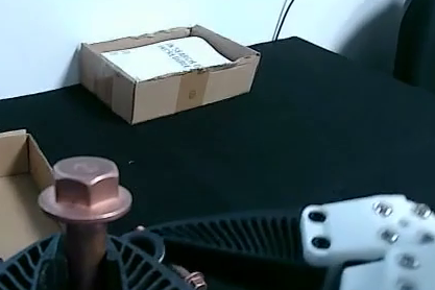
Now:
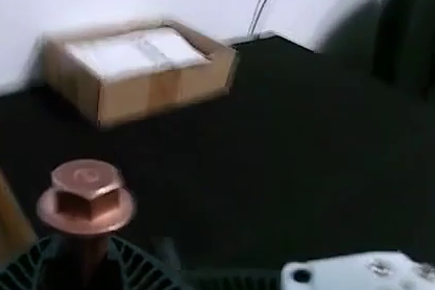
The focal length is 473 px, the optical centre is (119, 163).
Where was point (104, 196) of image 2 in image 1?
moved
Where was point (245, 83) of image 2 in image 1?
[268, 86]
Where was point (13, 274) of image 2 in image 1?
on the gripper
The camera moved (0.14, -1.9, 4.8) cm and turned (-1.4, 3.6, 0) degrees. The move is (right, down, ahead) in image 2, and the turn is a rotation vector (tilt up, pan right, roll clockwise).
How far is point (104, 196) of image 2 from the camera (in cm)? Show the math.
Same point in image 1: it moved, so can't triangulate
Depth by eye ≈ 10.7 cm
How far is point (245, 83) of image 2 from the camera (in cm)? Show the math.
Same point in image 1: (268, 86)
Lens distortion: small
Without the rotation = (268, 86) rotated by (1.4, -3.6, 0) degrees = (236, 76)
Parallax in x = 236 - 245 = -9 px, too small to triangulate
Depth by eye ≈ 58.1 cm
